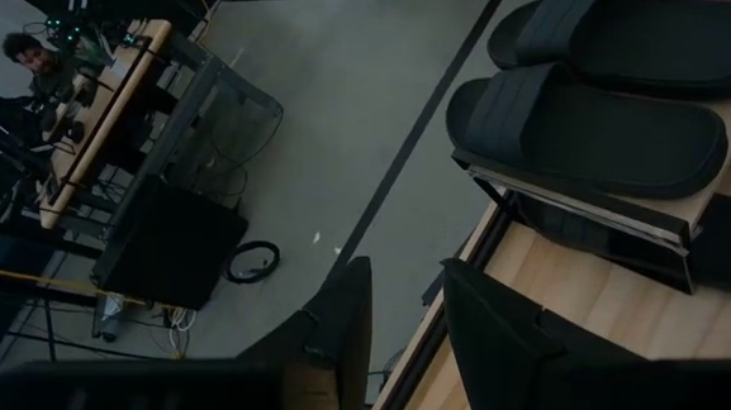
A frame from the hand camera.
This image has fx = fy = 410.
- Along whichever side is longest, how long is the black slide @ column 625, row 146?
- My estimate is 24.0 centimetres.
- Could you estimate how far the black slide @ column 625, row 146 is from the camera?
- Depth: 31.5 centimetres.
